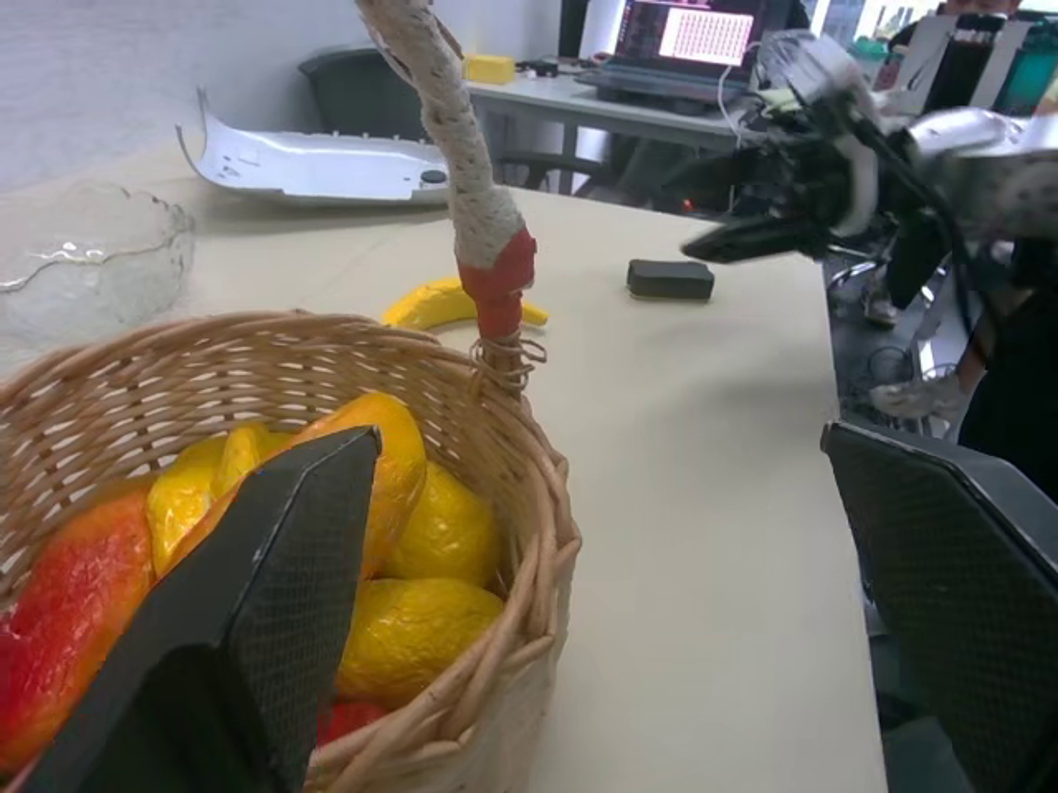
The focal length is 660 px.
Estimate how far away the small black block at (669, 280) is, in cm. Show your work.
Real size ≈ 6.8 cm
Opposite edges: (626, 278), (712, 283)
Size in pixels = √((712 − 626)² + (283 − 278)²) = 86 px
Depth = focal length × real size / size in pixels = 660 × 6.8 / 86 = 52.2 cm
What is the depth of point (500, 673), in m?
0.14
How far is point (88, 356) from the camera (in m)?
0.22
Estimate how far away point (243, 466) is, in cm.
24.2
